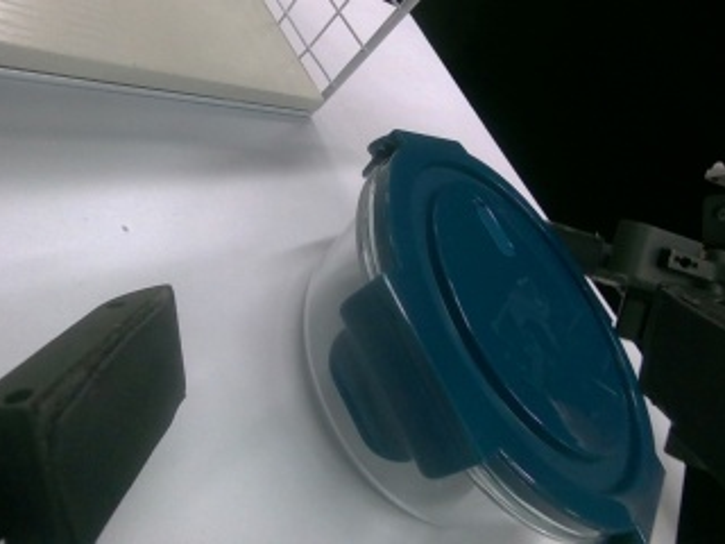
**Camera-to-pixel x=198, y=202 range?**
About 185 mm.

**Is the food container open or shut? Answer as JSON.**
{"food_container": "shut"}

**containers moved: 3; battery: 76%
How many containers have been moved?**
So far, 3 containers have been moved.

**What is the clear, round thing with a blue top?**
A lidded food container

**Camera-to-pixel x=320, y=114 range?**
About 283 mm.

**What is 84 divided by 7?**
84 divided by 7 is 12.

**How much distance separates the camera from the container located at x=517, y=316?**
About 160 mm.

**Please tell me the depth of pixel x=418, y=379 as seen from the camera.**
About 108 mm.

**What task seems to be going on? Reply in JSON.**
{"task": "gripping a food container"}

